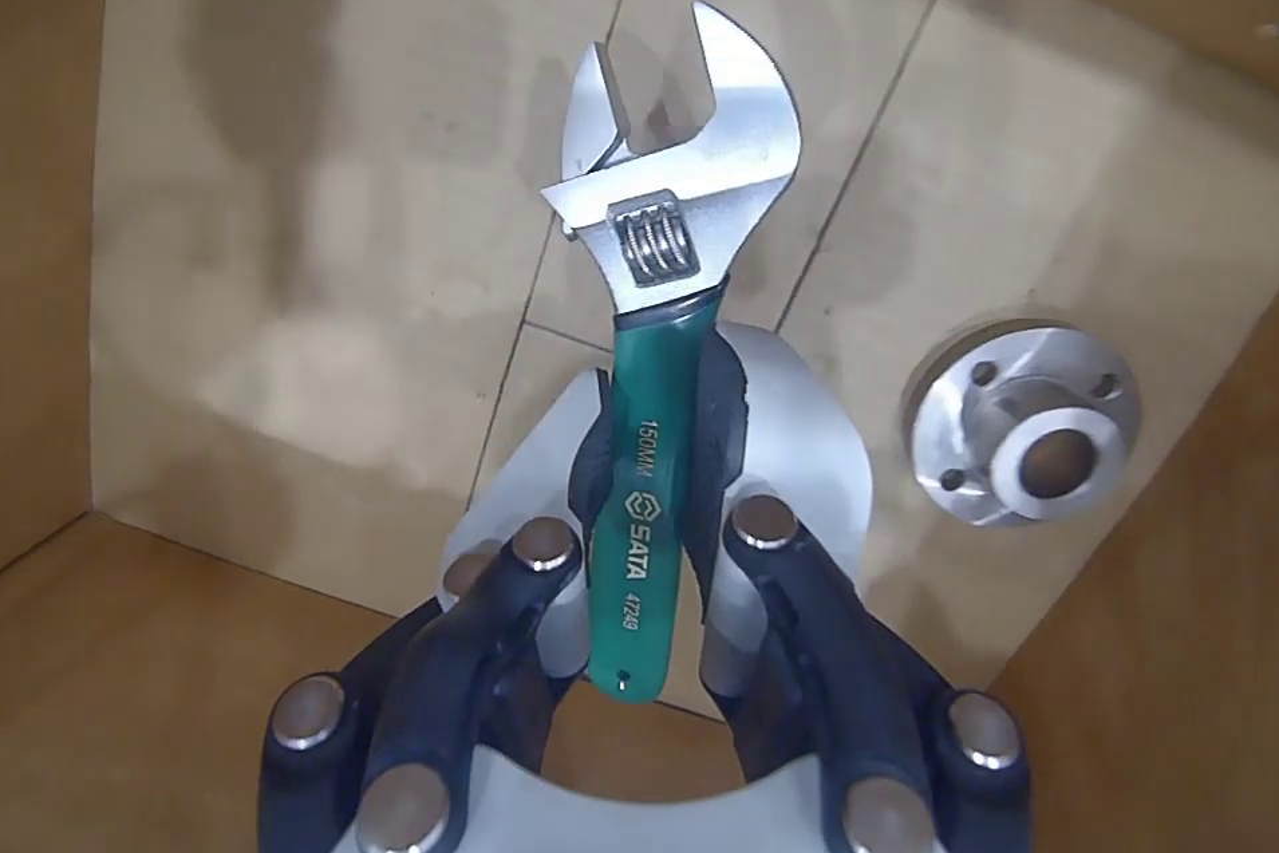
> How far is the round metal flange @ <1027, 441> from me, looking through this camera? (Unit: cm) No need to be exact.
15 cm
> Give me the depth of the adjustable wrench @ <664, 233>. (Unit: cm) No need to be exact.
11 cm
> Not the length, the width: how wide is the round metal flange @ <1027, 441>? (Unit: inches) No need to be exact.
2 in
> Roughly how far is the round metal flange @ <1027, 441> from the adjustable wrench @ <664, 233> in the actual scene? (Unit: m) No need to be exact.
0.10 m
